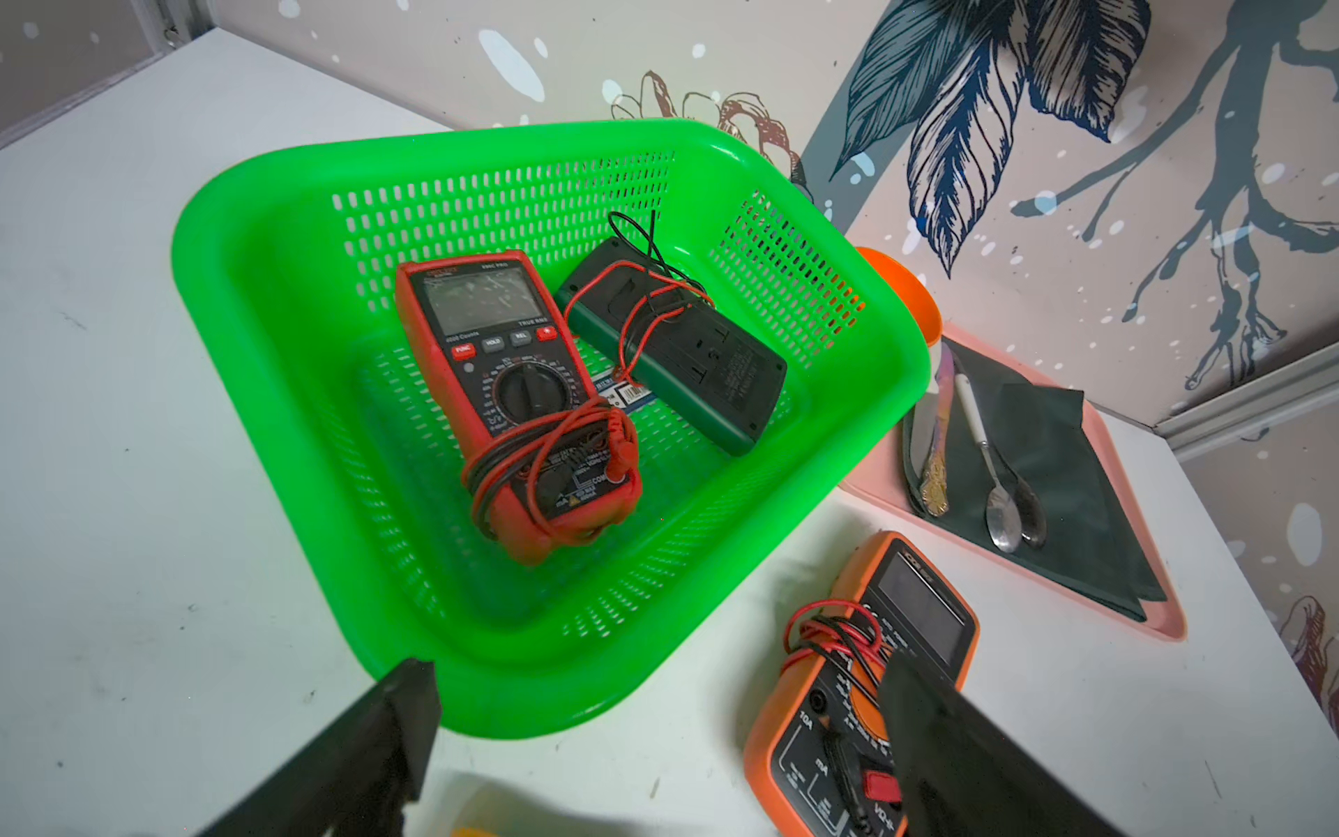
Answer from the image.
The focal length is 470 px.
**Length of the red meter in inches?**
6.7 in

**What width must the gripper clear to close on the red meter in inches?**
2.9 in

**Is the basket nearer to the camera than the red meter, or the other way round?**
the basket

